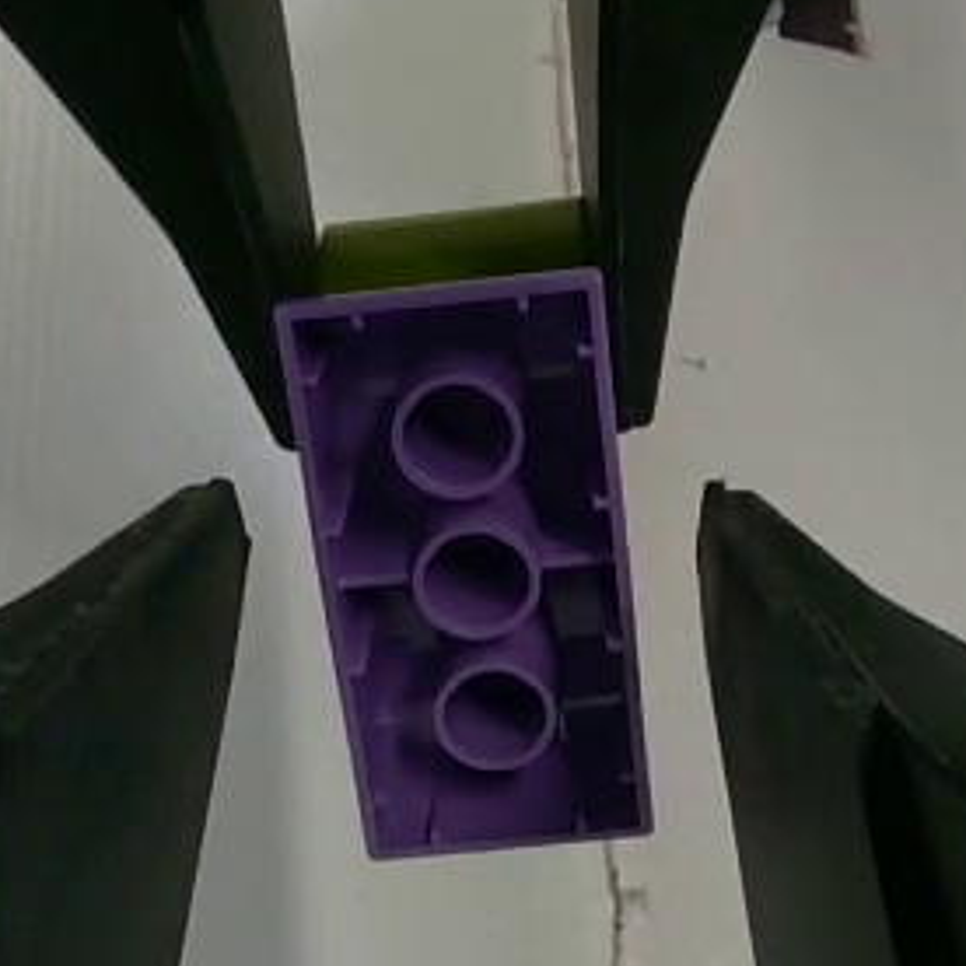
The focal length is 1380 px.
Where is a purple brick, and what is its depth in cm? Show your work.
Position in the image: (456, 404)
Edge pixels: (323, 582), (623, 550)
Apparent span = √((623 − 323)² + (582 − 550)²) = 302 px
Physical span ≈ 3.1 cm
Distance from the camera = focal length × physical span / apparent span = 1380 × 3.1 / 302 = 14.2 cm
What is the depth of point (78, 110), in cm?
11.7
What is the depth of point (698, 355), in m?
0.452
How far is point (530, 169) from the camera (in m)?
0.440
